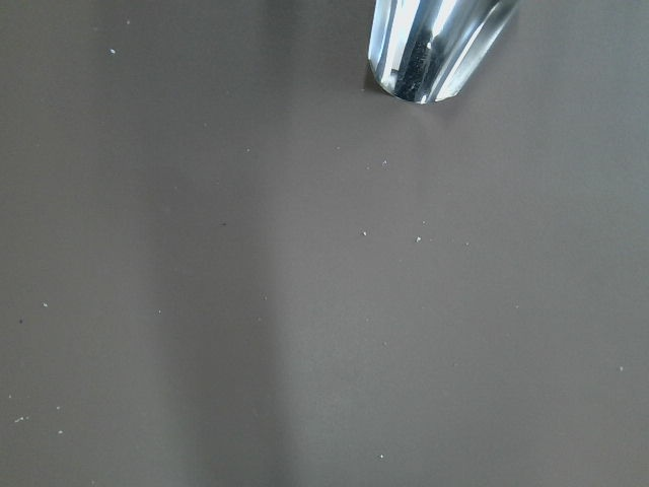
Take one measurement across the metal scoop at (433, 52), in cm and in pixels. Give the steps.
Actual size ≈ 8.1 cm
Endpoints: (367, 52), (487, 52)
Size in the image = 487 − 367 = 120 px
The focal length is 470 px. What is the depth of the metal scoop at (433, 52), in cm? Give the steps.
Depth = focal length × actual size / size in the image = 470 × 8.1 / 120 = 31.7 cm
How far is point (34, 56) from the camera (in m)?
0.341
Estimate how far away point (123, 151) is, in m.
0.349
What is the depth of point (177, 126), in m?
0.347
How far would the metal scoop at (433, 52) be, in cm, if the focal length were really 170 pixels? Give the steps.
Depth = focal length × actual size / size in the image = 170 × 8.1 / 120 = 11.5 cm
